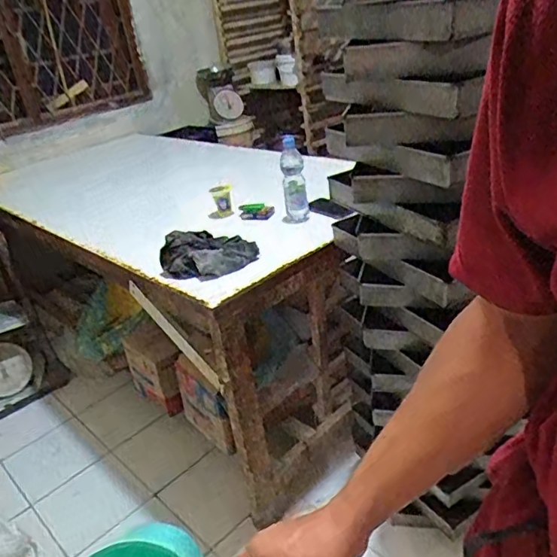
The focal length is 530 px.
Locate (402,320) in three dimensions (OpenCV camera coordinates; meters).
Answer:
(0.276, 0.093, 1.177)

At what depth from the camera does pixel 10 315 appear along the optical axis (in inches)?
85.65

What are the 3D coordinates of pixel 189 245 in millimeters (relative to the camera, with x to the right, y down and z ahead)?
(-214, -79, 1265)

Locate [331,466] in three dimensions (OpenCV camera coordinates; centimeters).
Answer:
(16.6, 58.7, 164.7)

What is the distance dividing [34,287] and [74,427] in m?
0.59

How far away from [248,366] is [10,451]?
1.19 m

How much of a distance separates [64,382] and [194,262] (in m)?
1.37

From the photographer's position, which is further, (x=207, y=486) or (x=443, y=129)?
(x=207, y=486)

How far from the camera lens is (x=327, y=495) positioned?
1598 millimetres

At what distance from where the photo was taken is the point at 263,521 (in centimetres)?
148.4

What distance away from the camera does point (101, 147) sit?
2377mm

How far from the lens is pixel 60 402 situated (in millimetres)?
2172

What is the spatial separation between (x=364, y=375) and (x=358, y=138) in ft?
2.91

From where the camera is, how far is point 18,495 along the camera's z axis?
170.9 centimetres

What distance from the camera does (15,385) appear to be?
2190 mm

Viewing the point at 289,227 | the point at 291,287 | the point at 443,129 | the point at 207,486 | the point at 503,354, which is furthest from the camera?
the point at 207,486

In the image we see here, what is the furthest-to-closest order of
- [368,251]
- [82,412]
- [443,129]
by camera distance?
[82,412] → [368,251] → [443,129]

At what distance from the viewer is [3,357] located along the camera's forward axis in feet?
7.10

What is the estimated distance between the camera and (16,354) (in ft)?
7.26

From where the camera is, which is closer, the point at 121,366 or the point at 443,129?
the point at 443,129

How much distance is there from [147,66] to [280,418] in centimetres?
171.2

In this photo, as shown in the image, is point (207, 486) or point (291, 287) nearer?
point (291, 287)

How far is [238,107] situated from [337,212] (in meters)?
1.65
